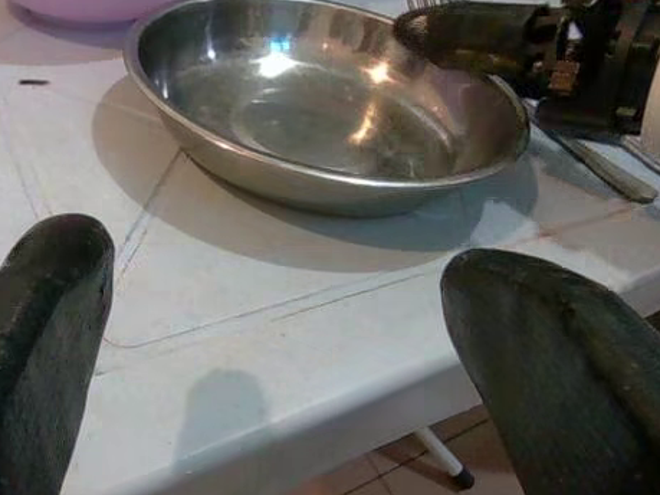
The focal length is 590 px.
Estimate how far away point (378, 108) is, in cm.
28.3
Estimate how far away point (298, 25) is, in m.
0.29
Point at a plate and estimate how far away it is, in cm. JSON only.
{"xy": [327, 108], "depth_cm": 27.7}
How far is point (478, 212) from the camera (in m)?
0.23
